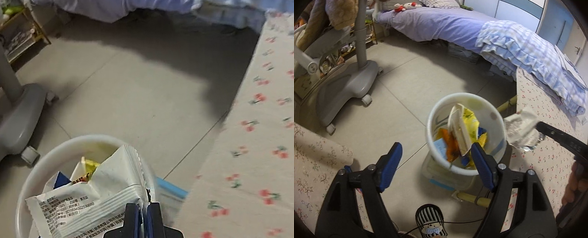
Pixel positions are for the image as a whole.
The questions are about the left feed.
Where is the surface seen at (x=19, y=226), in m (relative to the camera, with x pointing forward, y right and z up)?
(0.238, -0.158, -0.129)

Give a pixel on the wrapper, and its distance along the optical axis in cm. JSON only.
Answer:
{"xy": [95, 206], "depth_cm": 14.0}

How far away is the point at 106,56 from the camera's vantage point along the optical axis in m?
1.04

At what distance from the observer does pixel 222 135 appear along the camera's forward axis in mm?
225

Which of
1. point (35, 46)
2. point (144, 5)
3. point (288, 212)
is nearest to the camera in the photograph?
point (288, 212)

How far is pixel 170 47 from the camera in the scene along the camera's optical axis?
2.969ft

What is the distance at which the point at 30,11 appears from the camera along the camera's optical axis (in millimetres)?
1399

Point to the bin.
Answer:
(23,209)

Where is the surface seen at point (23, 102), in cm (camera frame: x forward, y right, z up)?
(83.0, -47.8, 7.5)

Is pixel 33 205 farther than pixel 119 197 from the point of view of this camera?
Yes

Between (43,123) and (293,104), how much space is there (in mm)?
885

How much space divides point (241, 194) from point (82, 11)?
1140 mm

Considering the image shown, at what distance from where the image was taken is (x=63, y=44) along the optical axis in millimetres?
1349

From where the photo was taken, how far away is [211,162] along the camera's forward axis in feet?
0.69

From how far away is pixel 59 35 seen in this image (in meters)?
1.50

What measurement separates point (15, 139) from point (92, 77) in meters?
0.41

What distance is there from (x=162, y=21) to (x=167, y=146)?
2.307ft

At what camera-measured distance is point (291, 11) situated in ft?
0.99

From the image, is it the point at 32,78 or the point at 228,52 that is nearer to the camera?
the point at 228,52
